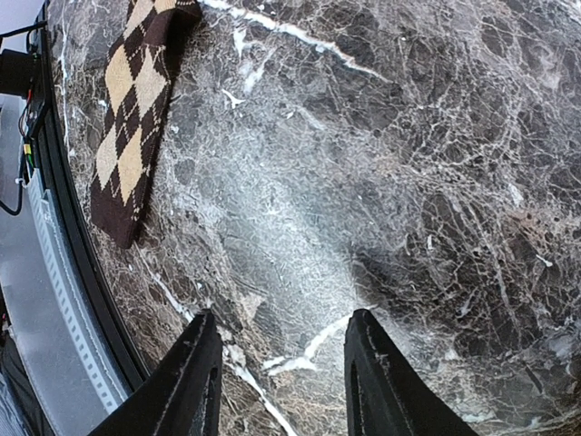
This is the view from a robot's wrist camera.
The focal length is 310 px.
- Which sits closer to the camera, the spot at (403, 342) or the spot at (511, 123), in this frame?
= spot at (511, 123)
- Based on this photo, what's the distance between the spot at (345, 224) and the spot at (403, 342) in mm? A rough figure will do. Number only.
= 58
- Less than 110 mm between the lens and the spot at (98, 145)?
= No
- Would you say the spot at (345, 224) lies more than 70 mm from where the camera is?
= Yes
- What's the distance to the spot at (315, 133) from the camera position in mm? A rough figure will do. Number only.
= 136
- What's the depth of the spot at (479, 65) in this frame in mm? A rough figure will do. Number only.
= 99
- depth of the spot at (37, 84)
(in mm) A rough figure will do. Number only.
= 299
